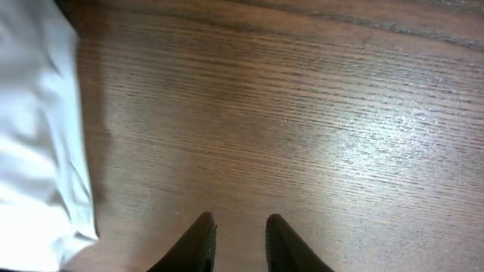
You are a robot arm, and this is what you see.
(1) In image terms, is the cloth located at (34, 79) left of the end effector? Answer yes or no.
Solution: Yes
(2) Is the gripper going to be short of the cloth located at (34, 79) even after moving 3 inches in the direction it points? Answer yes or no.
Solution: No
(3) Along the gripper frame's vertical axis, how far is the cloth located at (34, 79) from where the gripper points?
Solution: 1.8 inches up
